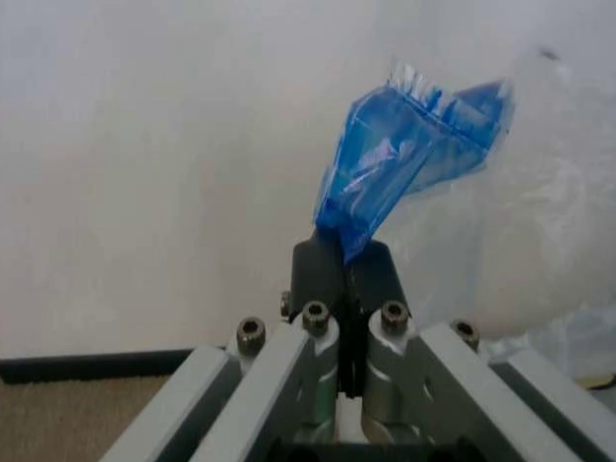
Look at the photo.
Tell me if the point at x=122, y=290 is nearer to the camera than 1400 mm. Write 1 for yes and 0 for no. 1
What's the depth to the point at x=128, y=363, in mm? 653 mm.
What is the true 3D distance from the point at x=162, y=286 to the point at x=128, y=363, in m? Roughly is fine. ~0.17 m
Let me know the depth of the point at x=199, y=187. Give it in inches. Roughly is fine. Close to 20 in.
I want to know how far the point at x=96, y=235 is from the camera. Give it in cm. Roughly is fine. The camera is 54 cm from the point at x=96, y=235.
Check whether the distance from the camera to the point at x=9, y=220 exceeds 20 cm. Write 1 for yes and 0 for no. 1
